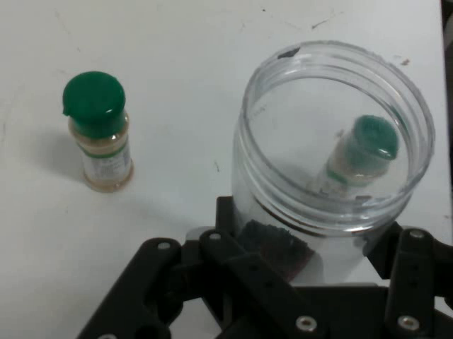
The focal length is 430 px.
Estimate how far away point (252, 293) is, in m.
0.105
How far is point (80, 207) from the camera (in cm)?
33.1
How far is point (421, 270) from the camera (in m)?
0.119
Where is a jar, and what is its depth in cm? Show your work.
Pixel: (93, 95)
Edges: (73, 136), (128, 127)
Size in the image = √((128 - 73)² + (136 - 127)²) = 56 px
Real size ≈ 3.5 cm
Distance from the camera = focal length × real size / size in the image = 430 × 3.5 / 56 = 26.9 cm
